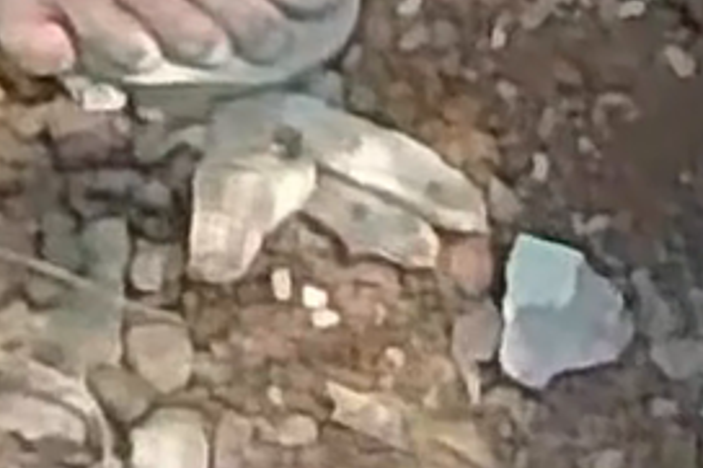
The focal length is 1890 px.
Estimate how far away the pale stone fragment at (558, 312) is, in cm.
72.4
